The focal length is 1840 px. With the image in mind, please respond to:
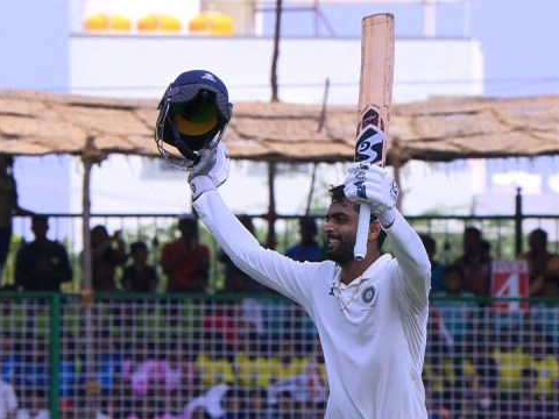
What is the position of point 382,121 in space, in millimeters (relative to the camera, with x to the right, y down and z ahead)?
(436, -372, 7763)

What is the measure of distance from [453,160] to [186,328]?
252 cm

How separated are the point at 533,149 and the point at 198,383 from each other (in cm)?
310

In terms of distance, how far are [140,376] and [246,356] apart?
0.80 m

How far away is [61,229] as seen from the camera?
16947 mm

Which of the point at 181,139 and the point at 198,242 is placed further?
the point at 198,242

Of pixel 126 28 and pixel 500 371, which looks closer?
pixel 500 371

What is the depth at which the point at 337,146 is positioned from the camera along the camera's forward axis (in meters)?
14.3

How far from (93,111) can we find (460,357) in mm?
3769

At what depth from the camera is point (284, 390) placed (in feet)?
44.6

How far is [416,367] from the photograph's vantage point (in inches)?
307

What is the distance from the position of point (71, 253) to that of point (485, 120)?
4.53 m

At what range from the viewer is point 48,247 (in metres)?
15.7

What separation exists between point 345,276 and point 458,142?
259 inches

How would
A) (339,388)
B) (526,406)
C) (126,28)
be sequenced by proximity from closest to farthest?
(339,388) < (526,406) < (126,28)

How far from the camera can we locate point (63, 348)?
545 inches

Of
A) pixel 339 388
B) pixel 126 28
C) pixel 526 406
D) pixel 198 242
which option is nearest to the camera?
pixel 339 388

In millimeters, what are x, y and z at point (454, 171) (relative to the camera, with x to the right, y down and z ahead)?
(5006, -1081, 52414)

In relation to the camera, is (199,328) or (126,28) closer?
(199,328)

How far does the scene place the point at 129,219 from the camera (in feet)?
56.5

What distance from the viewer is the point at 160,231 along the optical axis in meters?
17.1

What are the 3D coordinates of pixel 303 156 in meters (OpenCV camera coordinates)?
(0.18, -0.41, 14.16)

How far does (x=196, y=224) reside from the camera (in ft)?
52.5
